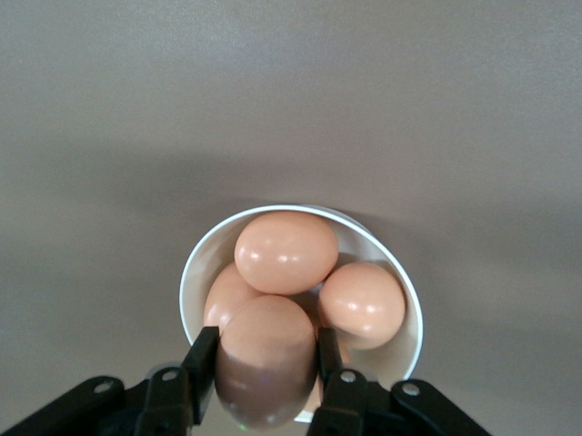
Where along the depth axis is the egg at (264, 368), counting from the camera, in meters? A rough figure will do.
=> Approx. 0.13m.
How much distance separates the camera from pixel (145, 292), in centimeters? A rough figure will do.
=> Approx. 25cm.
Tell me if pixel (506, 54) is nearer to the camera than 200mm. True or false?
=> True.
